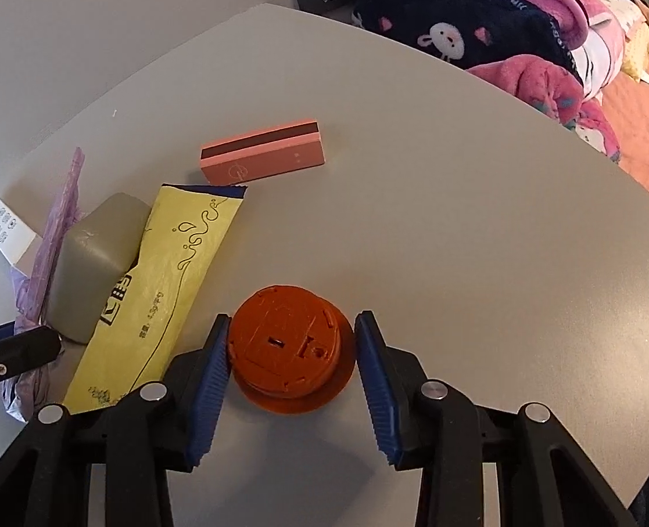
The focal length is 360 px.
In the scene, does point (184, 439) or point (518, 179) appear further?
point (518, 179)

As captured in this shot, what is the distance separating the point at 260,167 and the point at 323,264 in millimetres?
63

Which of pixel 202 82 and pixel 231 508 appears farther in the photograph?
pixel 202 82

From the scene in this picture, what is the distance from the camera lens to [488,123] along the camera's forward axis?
18.4cm

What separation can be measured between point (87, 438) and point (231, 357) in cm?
5.2

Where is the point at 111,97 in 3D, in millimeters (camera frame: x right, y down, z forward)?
(-207, -161, 277)

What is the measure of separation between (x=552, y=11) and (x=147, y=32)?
418 millimetres

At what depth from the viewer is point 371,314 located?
0.382ft

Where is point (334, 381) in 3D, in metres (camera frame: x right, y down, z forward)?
(0.004, 0.039, 0.112)

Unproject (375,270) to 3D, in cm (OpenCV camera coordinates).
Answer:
(2.2, 0.3, 15.3)

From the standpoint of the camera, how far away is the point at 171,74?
27.2 cm

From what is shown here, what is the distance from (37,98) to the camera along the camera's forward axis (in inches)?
9.32

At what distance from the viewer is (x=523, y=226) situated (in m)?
0.15

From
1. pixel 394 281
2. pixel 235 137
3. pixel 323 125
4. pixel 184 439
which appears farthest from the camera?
pixel 323 125

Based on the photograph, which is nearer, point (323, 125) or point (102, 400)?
point (102, 400)

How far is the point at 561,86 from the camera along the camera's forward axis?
9.36 inches

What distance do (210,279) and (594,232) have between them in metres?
0.19

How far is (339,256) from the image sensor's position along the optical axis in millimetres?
159

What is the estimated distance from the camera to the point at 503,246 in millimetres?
148

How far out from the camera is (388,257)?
15.5cm

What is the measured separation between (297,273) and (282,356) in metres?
0.06

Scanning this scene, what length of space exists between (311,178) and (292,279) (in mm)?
58

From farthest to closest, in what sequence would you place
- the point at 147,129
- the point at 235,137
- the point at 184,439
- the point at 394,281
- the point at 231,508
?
the point at 147,129 → the point at 235,137 → the point at 394,281 → the point at 231,508 → the point at 184,439
